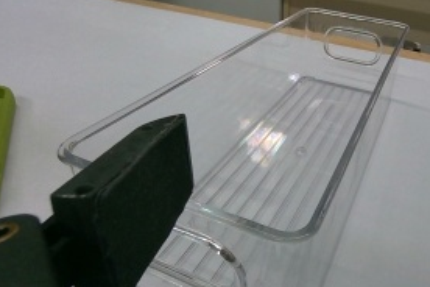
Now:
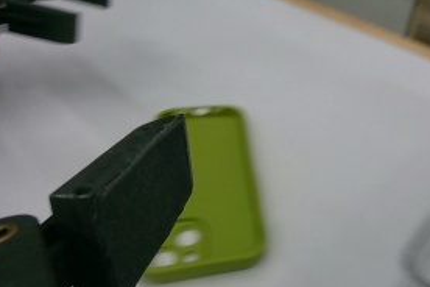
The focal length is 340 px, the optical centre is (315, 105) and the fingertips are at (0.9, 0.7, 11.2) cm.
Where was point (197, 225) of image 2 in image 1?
out of view
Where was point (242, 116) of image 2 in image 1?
[9, 94]
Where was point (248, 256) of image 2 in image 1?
out of view
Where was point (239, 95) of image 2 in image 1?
[17, 76]
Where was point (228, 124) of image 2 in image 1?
out of view
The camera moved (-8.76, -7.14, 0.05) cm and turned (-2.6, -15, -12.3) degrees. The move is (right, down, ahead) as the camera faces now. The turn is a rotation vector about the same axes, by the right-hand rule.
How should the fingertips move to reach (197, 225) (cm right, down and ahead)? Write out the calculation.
In image 1: out of view, so can't triangulate
Depth by eye ≈ 21.8 cm
Right of the camera = (x - centre x) · depth / focal length = (197 - 315) · 21.8 / 340 = -7.6 cm
Down from the camera = (y - centre y) · depth / focal length = (225 - 105) · 21.8 / 340 = 7.7 cm
Offset = (right, down, depth) - fingertips = (-7.6, 7.7, 21.8) - (0.9, 0.7, 11.2) = (-8.5, 7.0, 10.6) cm
Between the fingers? no
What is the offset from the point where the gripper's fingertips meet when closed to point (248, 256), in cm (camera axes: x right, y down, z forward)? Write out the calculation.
In image 1: out of view, so can't triangulate
Depth by eye ≈ 19.7 cm
Right of the camera = (x - centre x) · depth / focal length = (248 - 315) · 19.7 / 340 = -3.9 cm
Down from the camera = (y - centre y) · depth / focal length = (256 - 105) · 19.7 / 340 = 8.7 cm
Offset = (right, down, depth) - fingertips = (-3.9, 8.7, 19.7) - (0.9, 0.7, 11.2) = (-4.8, 8.0, 8.5) cm
Between the fingers? no
